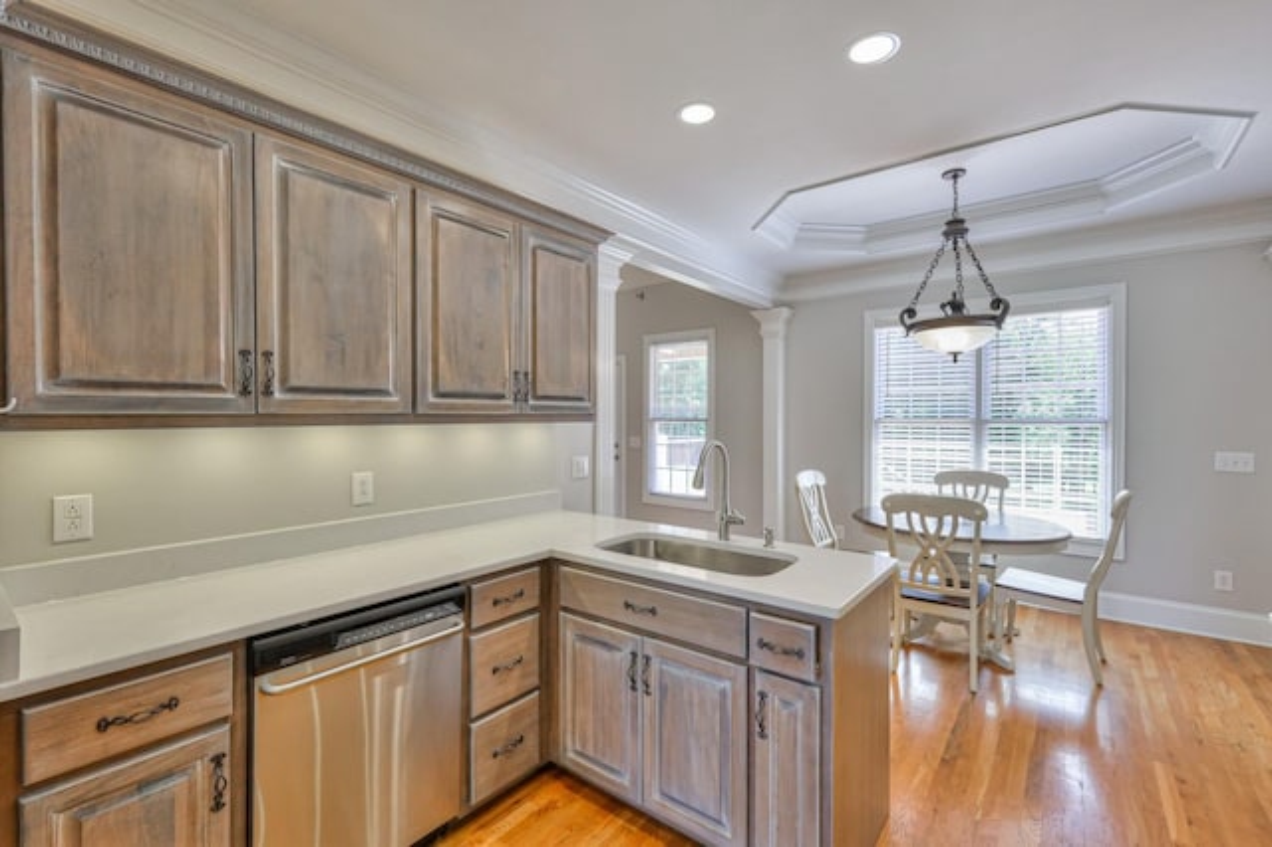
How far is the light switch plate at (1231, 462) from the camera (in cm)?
360.4
